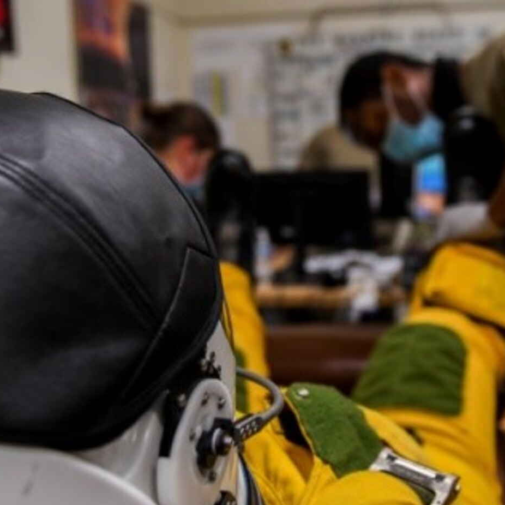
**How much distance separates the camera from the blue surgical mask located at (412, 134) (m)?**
3.90 m.

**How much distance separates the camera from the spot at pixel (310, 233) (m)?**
5.42 m.

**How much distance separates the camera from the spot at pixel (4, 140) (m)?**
2.10 m.

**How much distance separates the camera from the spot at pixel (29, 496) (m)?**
2.04 m.

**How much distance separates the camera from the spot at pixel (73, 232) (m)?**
2.08 m.

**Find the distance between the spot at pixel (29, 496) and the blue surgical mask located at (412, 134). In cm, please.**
215 cm.

